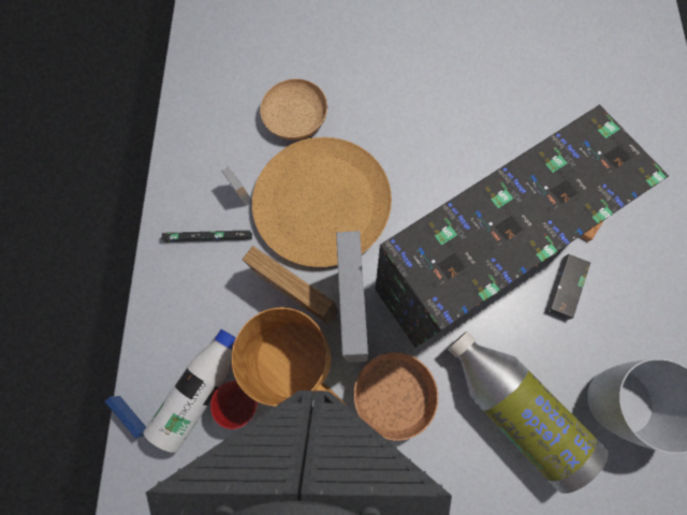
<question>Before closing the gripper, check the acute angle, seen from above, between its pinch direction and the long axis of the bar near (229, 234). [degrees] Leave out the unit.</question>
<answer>2</answer>
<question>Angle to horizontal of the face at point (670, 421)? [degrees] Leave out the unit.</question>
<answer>82</answer>
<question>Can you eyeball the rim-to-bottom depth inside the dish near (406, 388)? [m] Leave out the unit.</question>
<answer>0.031</answer>
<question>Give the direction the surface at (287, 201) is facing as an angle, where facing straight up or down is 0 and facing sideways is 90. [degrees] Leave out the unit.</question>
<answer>0</answer>
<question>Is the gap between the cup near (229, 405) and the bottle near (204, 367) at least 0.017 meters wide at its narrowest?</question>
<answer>No.</answer>
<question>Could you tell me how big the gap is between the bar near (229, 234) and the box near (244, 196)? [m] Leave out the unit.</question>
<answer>0.039</answer>
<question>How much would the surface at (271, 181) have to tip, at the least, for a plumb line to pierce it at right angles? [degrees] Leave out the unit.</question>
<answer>28</answer>
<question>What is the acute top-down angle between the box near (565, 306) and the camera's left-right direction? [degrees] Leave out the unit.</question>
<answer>66</answer>
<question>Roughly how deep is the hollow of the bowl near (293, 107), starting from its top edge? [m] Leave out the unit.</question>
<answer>0.022</answer>
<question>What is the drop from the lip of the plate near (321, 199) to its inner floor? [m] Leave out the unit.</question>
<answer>0.013</answer>
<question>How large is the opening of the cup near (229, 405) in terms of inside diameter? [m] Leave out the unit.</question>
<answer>0.047</answer>
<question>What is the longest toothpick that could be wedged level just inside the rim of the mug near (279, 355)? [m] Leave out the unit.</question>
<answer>0.093</answer>
